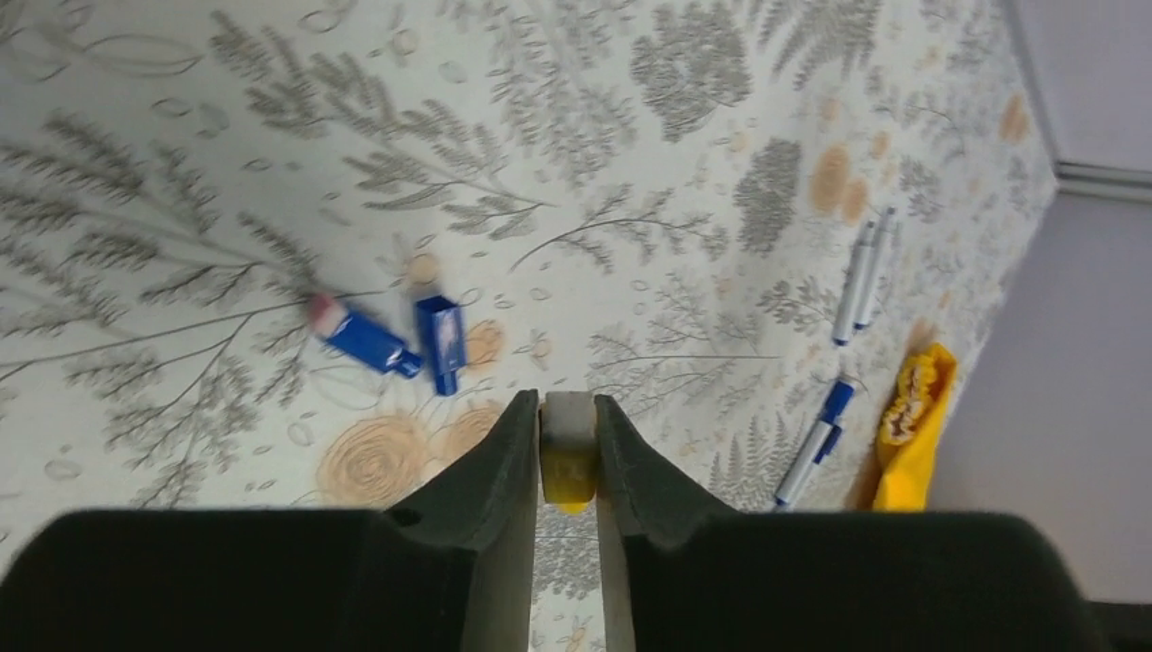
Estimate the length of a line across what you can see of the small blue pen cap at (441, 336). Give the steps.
Actual size ≈ 3.5 cm
Edge pixels: (435, 296), (452, 394)
Size in pixels = √((452 - 435)² + (394 - 296)²) = 99 px
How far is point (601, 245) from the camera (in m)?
0.24
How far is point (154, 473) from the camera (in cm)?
15.9
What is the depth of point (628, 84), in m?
0.22
